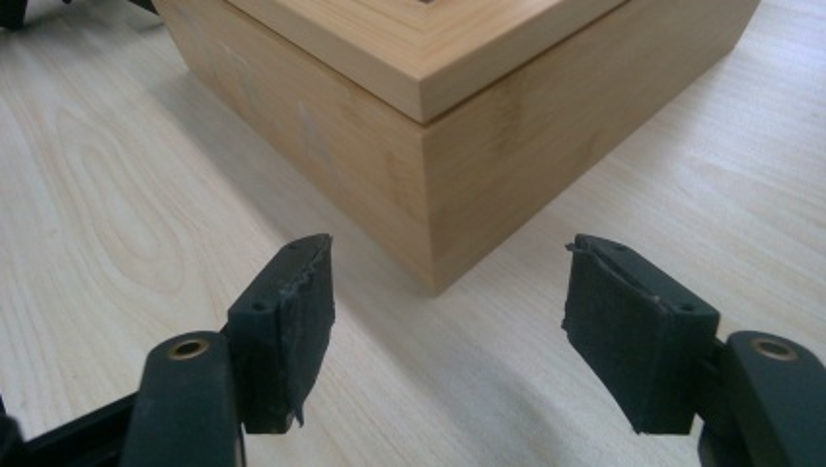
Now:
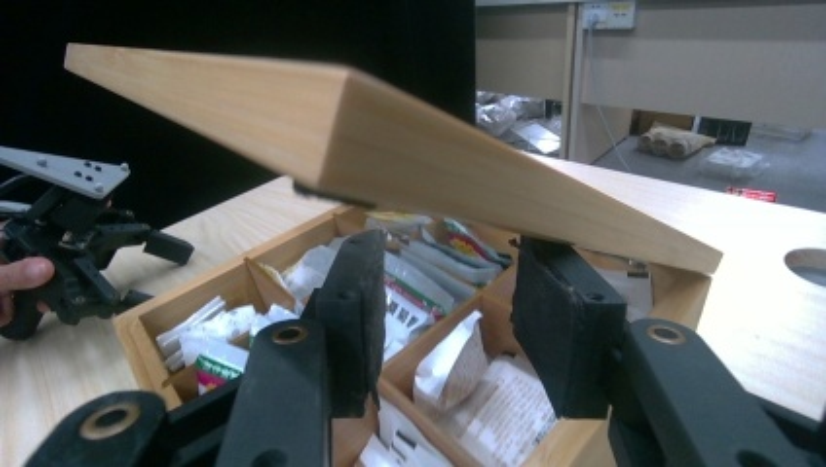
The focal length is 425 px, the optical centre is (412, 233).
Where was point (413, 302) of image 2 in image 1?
out of view
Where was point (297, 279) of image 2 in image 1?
out of view
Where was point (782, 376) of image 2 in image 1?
out of view
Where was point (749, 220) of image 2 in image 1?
out of view
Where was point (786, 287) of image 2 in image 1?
out of view
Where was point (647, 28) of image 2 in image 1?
out of view
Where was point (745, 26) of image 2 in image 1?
out of view
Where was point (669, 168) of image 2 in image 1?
out of view
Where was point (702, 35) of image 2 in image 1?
out of view
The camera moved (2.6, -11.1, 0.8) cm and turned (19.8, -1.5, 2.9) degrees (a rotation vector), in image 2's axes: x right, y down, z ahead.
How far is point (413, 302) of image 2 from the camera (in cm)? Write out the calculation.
Same point in image 1: out of view, so can't triangulate
Depth by eye ≈ 22.8 cm
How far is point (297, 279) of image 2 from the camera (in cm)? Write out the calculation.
Same point in image 1: out of view, so can't triangulate
Depth by eye ≈ 27.8 cm
